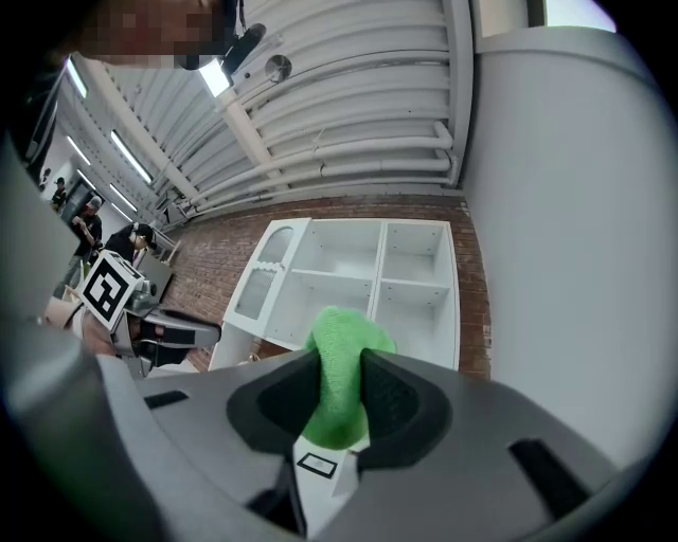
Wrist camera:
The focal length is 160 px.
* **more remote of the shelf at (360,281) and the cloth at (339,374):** the shelf
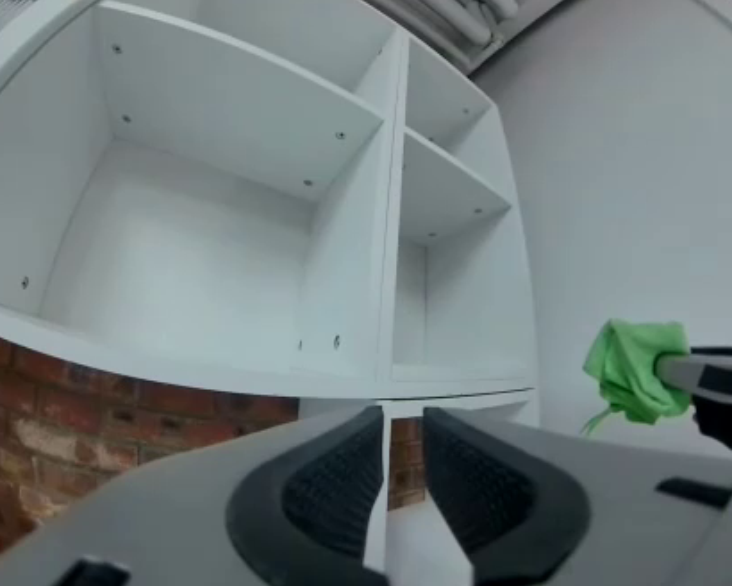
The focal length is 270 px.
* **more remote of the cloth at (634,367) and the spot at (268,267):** the spot at (268,267)
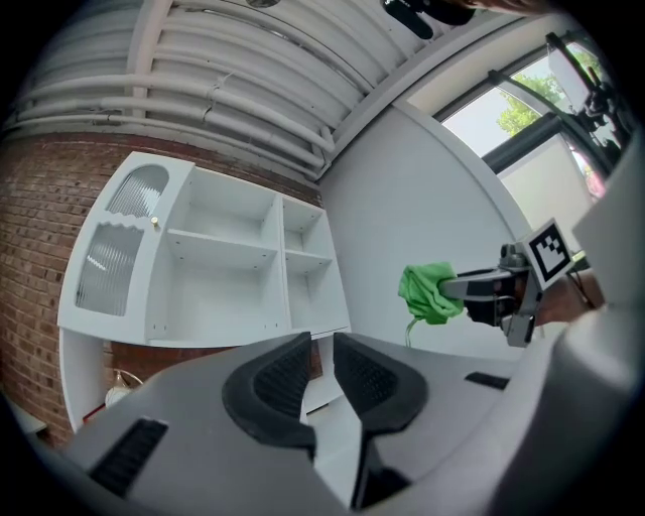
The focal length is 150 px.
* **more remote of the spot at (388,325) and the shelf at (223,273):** the spot at (388,325)
